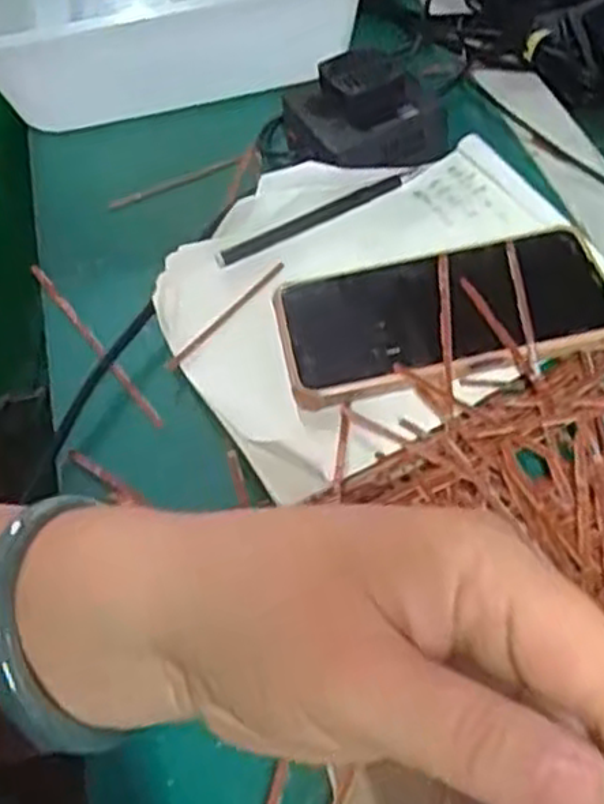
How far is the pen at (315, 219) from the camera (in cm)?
51.0
